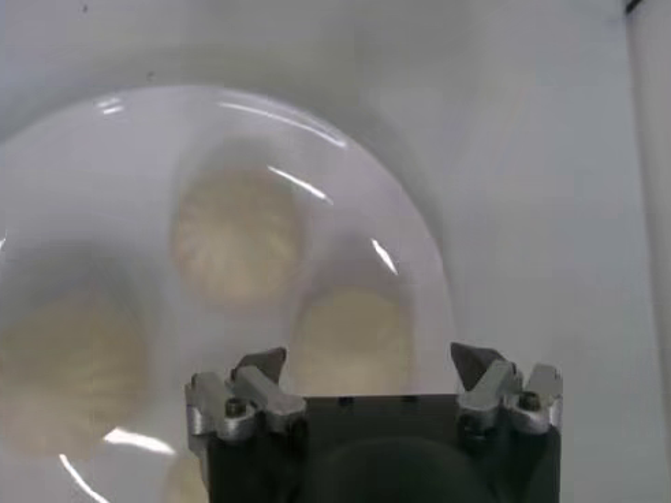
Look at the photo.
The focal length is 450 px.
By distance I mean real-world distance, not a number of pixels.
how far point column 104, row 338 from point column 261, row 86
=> 7.7 inches
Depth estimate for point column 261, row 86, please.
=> 12.7 inches
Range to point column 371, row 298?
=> 12.1 inches
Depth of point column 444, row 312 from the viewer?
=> 11.9 inches
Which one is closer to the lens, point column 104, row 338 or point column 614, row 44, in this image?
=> point column 104, row 338
